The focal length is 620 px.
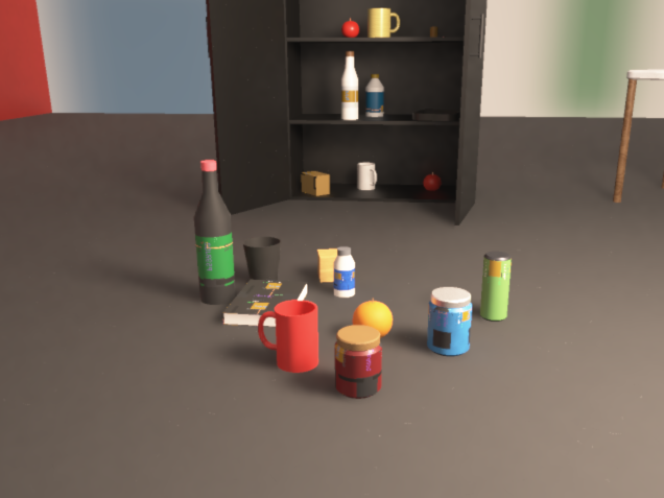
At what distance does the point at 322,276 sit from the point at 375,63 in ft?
4.001

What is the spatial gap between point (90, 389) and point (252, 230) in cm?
96.1

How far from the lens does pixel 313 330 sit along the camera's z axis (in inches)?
41.09

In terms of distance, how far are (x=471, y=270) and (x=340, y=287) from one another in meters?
0.365

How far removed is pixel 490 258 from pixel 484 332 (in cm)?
14.4

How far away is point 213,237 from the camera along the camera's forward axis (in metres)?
1.298

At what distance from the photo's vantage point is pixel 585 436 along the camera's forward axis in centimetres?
85.6

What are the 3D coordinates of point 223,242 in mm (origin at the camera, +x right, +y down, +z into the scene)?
(-225, -13, 1311)

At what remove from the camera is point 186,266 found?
1.588m

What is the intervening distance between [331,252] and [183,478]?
77.5 cm

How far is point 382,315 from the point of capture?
3.725 feet

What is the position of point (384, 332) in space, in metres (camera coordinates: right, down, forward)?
(0.097, 0.154, 1.143)

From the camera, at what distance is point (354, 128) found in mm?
2470

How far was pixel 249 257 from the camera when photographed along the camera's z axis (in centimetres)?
142.8

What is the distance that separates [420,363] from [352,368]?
17.6 cm

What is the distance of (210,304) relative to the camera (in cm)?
134.3

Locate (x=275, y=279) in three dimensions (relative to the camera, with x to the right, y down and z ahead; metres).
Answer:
(-0.132, 0.071, 1.456)

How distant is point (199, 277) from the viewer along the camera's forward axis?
1.340 metres
